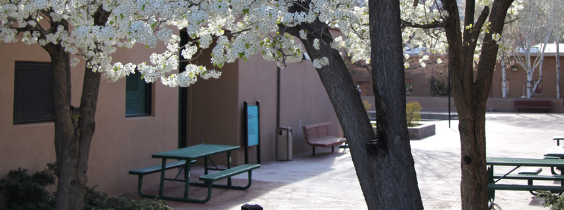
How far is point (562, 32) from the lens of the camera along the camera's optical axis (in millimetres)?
35969

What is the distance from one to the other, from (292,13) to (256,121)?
25.8ft

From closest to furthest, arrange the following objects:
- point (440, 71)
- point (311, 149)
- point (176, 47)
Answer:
point (176, 47), point (311, 149), point (440, 71)

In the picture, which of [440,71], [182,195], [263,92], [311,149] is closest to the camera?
[182,195]

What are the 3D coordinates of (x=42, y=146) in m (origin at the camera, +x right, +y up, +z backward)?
(-3.14, -0.54, -6.13)

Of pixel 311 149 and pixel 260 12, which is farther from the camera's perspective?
pixel 311 149

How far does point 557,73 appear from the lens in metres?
33.0

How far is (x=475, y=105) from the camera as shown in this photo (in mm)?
4219

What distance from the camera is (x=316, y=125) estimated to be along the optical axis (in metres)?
13.1

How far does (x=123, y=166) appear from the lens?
24.6 ft

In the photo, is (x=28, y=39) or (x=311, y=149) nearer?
(x=28, y=39)

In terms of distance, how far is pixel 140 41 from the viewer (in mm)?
3203

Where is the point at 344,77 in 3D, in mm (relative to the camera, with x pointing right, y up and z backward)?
(423, 188, -3158)

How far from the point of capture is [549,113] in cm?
2956

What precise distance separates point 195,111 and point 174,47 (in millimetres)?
7418

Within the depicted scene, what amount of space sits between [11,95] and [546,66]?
3773 cm

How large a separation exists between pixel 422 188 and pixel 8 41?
6.27 m

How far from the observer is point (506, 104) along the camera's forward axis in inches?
1241

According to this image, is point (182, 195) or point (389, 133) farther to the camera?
point (182, 195)

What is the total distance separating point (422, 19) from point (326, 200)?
10.5 ft

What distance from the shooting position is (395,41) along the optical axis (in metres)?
3.09

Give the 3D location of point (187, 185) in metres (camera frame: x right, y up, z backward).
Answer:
(-1.40, -1.20, -6.95)

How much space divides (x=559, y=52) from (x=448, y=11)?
3429 cm
